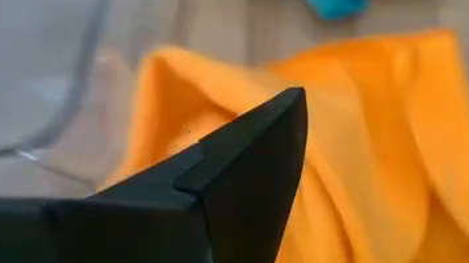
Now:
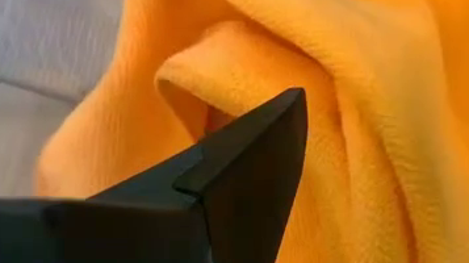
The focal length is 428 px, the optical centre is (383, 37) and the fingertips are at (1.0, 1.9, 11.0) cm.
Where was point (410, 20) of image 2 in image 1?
[341, 102]
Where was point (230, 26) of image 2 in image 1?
[213, 119]
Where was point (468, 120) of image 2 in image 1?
[388, 172]
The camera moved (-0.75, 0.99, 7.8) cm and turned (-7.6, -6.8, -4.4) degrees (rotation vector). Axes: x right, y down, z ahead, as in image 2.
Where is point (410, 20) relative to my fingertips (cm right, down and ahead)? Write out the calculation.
Match in image 1: (341, 102)
Lens distortion: small
Corrected for the turn = (341, 102) rotated by (7.6, 6.8, 4.4) degrees = (390, 43)
Parallax in y = 43 - 20 = 23 px
Pixels from centre = 43 - 37 = 6 px
Depth = (focal length * move down - pixels from centre * move ahead) / parallax = (428 * 0.99 - 6 * 7.8) / 23 = (423.72 - 46.8) / 23 = 376.92 / 23 = 16.4 cm
Right of the camera = (x - centre x) * depth / focal length = (410 - 383) * 16.4 / 428 = 1.0 cm
Down from the camera = (y - centre y) * depth / focal length = (20 - 37) * 16.4 / 428 = -0.7 cm
From the fingertips = (right, down, depth) - fingertips = (1.0, -0.7, 16.4) - (1.0, 1.9, 11.0) = (0.0, -2.6, 5.4) cm
Between the fingers? no
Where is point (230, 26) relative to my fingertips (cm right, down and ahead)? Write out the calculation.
Match in image 1: (213, 119)
Lens distortion: small
Corrected for the turn = (213, 119) rotated by (7.6, 6.8, 4.4) degrees = (268, 49)
Parallax in x = 268 - 230 = 38 px
Pixels from centre = 268 - 383 = -115 px
Depth = (focal length * move right - pixels from centre * move ahead) / parallax = (428 * (-0.75) - (-115) * 7.8) / 38 = (-321 - (-897)) / 38 = 576 / 38 = 15.2 cm
Right of the camera = (x - centre x) * depth / focal length = (230 - 383) * 15.2 / 428 = -5.4 cm
Down from the camera = (y - centre y) * depth / focal length = (26 - 37) * 15.2 / 428 = -0.4 cm
From the fingertips = (right, down, depth) - fingertips = (-5.4, -0.4, 15.2) - (1.0, 1.9, 11.0) = (-6.4, -2.3, 4.2) cm
Between the fingers? no
